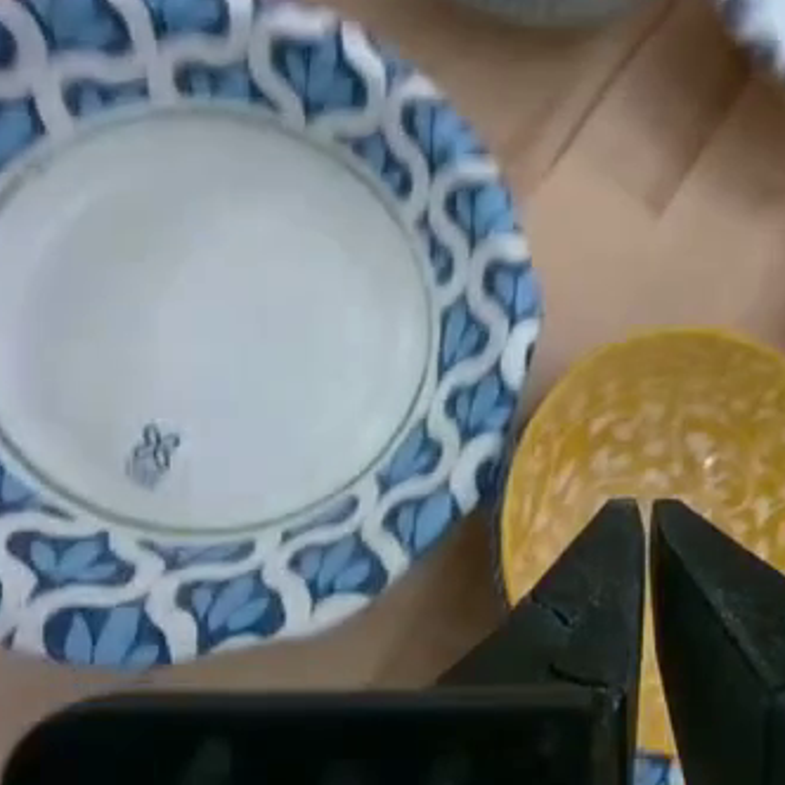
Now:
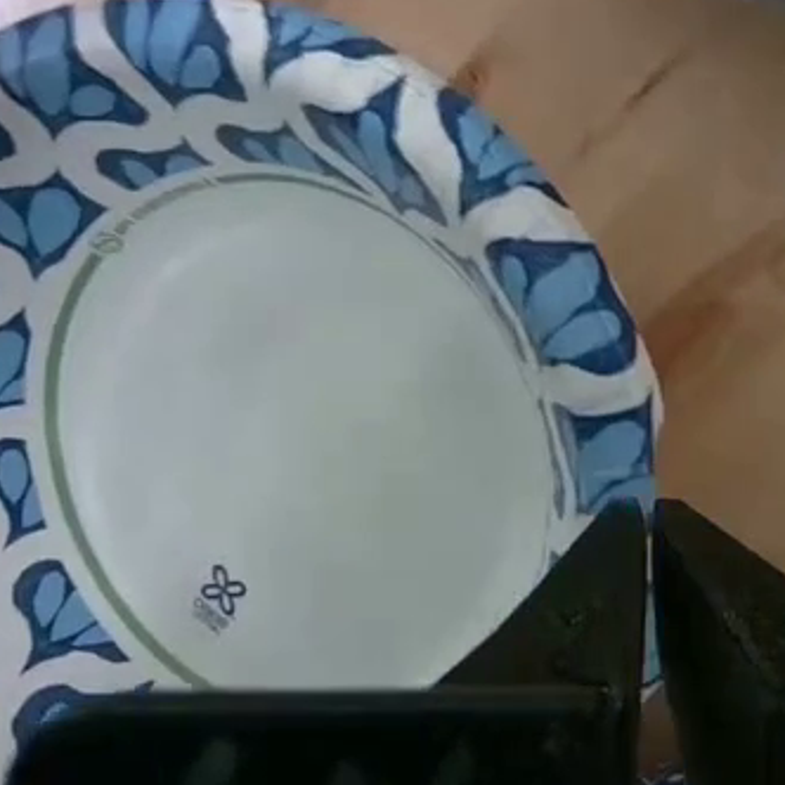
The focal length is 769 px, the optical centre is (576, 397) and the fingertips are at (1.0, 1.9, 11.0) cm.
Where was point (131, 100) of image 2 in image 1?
[126, 33]
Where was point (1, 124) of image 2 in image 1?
[15, 38]
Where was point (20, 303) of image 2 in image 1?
out of view
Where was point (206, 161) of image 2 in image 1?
[149, 96]
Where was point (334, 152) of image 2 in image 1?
[278, 79]
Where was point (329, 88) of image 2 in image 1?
[300, 23]
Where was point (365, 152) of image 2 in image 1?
[310, 76]
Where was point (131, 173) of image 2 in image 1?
[83, 102]
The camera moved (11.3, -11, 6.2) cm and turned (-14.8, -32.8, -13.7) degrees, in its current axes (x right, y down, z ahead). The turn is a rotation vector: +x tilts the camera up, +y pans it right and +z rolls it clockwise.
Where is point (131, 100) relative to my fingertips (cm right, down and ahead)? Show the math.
In image 1: (126, 33)
Lens distortion: small
With the camera's turn undone = (126, 33) rotated by (14.8, 32.8, 13.7) degrees = (700, -237)
Parallax in x = 700 - 131 = 569 px
Pixels from centre = 700 - 576 = 124 px
Depth = (focal length * move right - pixels from centre * move ahead) / parallax = (769 * 11.3 - 124 * 6.2) / 569 = (8689.7 - 768.8) / 569 = 7920.9 / 569 = 13.9 cm
Right of the camera ≈ -8.2 cm
Down from the camera ≈ -5.4 cm
Offset = (right, down, depth) - fingertips = (-8.2, -5.4, 13.9) - (1.0, 1.9, 11.0) = (-9.2, -7.3, 2.9) cm
Between the fingers? no
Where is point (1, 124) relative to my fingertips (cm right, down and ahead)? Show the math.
In image 1: (15, 38)
Lens distortion: small
With the camera's turn undone = (15, 38) rotated by (14.8, 32.8, 13.7) degrees = (603, -218)
Parallax in x = 603 - 1 = 602 px
Pixels from centre = 603 - 576 = 27 px
Depth = (focal length * move right - pixels from centre * move ahead) / parallax = (769 * 11.3 - 27 * 6.2) / 602 = (8689.7 - 167.4) / 602 = 8522.3 / 602 = 14.2 cm
Right of the camera ≈ -10.8 cm
Down from the camera ≈ -5.1 cm
Offset = (right, down, depth) - fingertips = (-10.8, -5.1, 14.2) - (1.0, 1.9, 11.0) = (-11.8, -7.0, 3.2) cm
Between the fingers? no
